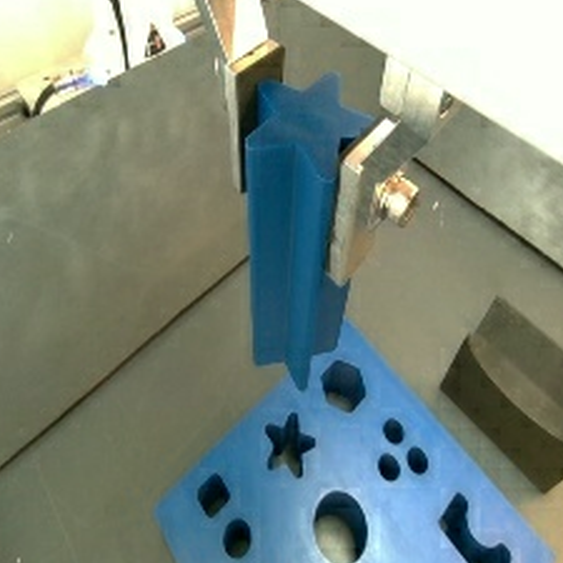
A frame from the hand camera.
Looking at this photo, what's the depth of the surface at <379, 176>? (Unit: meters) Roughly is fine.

about 0.11 meters

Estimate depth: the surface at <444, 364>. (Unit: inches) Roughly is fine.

about 18 inches

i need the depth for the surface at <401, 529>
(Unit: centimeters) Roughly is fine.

about 31 centimeters

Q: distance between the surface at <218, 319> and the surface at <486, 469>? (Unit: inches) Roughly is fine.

about 12 inches

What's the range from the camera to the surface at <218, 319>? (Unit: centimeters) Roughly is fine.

about 47 centimeters

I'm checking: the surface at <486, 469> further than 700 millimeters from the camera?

nope

